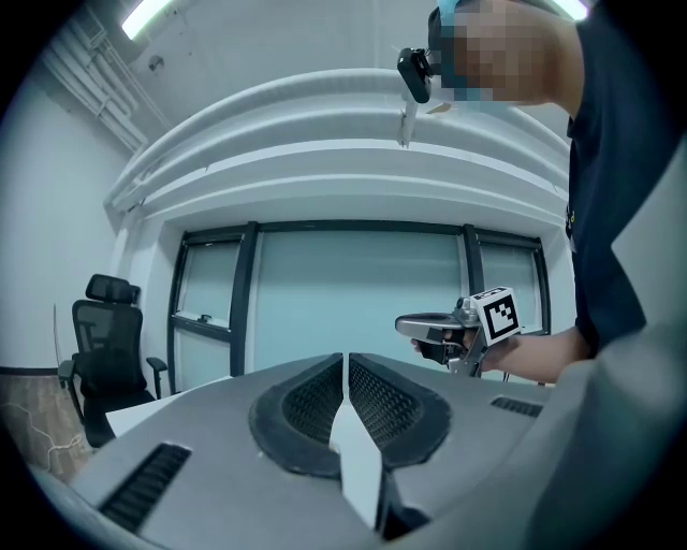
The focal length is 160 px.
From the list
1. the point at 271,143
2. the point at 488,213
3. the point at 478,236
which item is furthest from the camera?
the point at 478,236

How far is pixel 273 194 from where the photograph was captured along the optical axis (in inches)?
36.95

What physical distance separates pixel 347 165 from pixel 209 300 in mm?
1555

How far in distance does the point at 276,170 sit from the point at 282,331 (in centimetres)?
113.5

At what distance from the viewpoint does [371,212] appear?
105.7 cm

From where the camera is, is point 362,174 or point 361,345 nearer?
point 362,174

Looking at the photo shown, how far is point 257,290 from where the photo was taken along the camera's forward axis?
1.180 metres

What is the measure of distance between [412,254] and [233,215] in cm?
142.3

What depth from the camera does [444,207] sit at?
91.3 centimetres

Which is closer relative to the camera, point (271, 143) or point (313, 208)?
point (271, 143)

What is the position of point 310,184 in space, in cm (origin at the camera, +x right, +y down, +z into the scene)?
(-21.2, -57.0, 93.2)

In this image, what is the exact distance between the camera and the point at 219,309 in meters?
1.169

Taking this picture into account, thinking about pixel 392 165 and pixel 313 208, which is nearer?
pixel 392 165

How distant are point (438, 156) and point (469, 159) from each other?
227mm

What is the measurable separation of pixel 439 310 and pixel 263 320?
1.297m

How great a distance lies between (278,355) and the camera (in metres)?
1.070

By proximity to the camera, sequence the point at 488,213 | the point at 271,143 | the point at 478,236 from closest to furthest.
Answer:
1. the point at 271,143
2. the point at 488,213
3. the point at 478,236

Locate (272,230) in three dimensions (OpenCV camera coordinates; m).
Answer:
(-0.600, -0.367, 1.254)

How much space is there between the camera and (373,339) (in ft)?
3.423

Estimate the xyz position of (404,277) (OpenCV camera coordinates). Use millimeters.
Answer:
(425, 22, 1113)

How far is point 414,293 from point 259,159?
1.399 meters

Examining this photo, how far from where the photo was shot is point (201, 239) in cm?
126.3

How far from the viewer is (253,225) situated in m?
1.200
